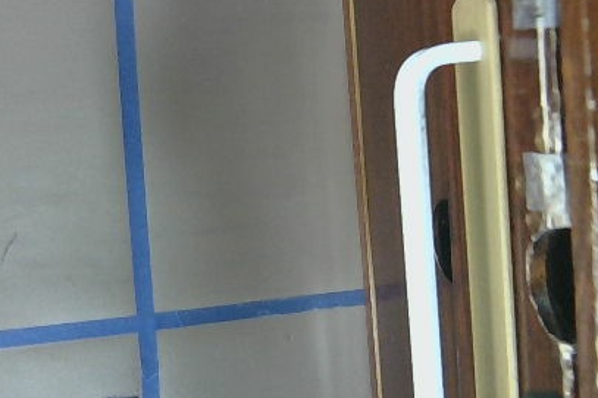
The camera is fifteen inches above the work surface.
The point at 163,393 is zero inches above the work surface.
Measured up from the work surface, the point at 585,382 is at eight inches.
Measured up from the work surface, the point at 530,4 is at seven inches.
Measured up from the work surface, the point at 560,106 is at eight inches.
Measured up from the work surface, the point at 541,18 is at eight inches.
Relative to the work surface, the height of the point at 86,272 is zero inches.
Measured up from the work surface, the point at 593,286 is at eight inches.
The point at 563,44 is eight inches above the work surface.
